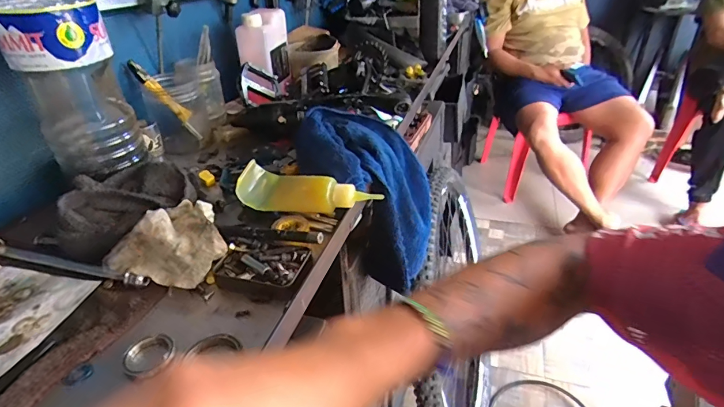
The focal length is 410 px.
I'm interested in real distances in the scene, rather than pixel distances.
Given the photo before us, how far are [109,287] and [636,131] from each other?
236.3 centimetres

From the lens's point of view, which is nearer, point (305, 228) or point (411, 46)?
point (305, 228)

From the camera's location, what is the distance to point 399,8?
128.3 cm

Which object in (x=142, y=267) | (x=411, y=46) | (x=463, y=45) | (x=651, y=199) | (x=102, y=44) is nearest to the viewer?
(x=142, y=267)

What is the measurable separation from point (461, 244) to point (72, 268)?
1150 mm

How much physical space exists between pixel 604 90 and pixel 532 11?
0.519m

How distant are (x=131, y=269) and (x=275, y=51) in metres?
0.553

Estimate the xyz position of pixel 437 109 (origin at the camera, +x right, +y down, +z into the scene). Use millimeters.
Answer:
(214, -268, 1157)

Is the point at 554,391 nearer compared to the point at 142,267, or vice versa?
the point at 142,267

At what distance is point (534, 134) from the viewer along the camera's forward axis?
1641 mm

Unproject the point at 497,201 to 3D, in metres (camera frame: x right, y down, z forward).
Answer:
(0.718, -0.011, 2.152)

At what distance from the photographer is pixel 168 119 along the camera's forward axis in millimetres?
667

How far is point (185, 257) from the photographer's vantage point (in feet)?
1.290

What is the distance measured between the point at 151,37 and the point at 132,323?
49.5 centimetres

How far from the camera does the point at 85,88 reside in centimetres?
46.0

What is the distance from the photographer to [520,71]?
1.912 m

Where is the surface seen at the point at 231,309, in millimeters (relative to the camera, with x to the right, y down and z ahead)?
(-120, 98, 375)

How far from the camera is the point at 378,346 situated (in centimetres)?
24.4

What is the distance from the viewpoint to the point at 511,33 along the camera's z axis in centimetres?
182.1

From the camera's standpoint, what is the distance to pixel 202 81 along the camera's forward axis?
2.338 feet

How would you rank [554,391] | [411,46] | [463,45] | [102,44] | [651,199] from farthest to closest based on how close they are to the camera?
[651,199], [463,45], [554,391], [411,46], [102,44]

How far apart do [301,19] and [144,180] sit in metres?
0.807

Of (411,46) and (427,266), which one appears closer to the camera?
(427,266)
